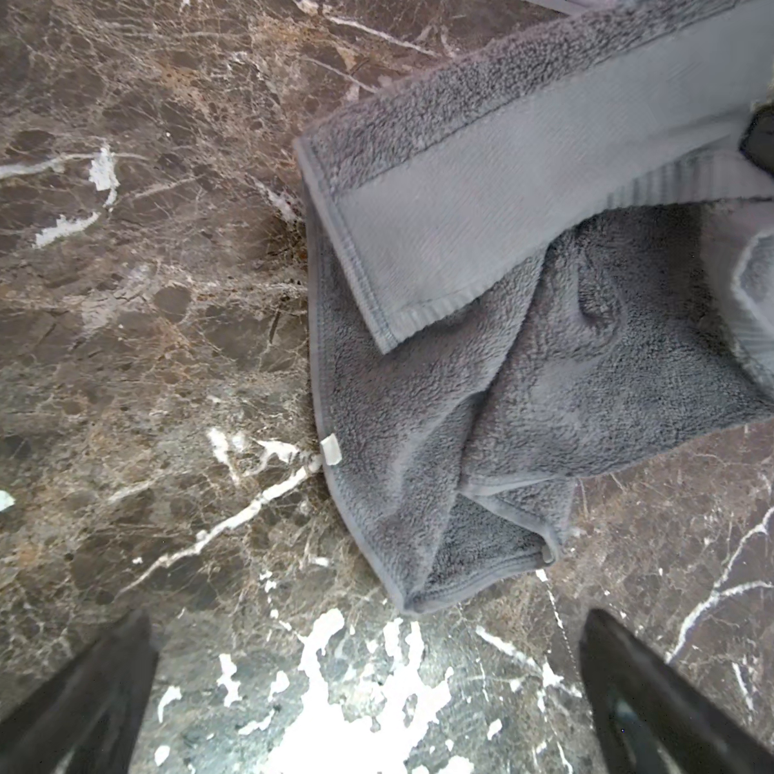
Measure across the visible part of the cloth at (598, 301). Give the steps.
True size ≈ 18.4 cm
Edge pixels: (492, 44), (660, 451)
Size in the image = √((660 - 492)² + (451 - 44)²) = 440 px
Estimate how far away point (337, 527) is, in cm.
22.4
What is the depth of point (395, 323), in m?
0.180
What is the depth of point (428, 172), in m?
0.170
